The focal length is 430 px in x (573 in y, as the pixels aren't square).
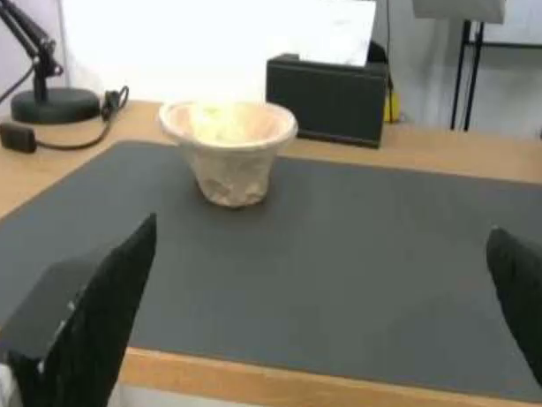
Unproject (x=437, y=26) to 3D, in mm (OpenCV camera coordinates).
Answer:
(1144, -907, 2971)

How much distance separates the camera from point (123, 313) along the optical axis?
0.11m

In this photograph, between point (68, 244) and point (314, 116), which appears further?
point (314, 116)

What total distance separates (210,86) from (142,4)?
7.12 inches

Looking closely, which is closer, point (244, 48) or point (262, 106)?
point (262, 106)

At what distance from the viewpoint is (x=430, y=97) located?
3.09 meters

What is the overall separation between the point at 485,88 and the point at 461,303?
2.94 meters

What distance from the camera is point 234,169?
17.18 inches

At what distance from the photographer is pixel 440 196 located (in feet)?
1.76

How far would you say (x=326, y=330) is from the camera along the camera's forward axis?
320mm

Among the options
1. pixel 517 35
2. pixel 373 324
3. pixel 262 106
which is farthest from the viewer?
pixel 517 35

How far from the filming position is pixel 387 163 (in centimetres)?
63.9

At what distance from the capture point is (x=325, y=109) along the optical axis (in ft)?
2.35

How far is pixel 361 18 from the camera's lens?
745 mm

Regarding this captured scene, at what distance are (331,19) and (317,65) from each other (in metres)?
0.09

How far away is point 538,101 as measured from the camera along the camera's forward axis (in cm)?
285.6

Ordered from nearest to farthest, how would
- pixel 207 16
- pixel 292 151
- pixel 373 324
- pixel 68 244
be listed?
pixel 373 324 → pixel 68 244 → pixel 292 151 → pixel 207 16

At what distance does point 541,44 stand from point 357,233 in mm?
2746

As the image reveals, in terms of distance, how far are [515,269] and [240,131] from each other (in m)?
0.48

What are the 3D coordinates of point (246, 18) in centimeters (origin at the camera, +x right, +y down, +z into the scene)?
(-4.7, -27.6, 88.1)

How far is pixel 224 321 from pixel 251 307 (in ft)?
0.08

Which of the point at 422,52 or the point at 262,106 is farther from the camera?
the point at 422,52

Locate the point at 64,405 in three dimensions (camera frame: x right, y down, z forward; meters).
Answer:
(-0.040, 0.029, 0.082)
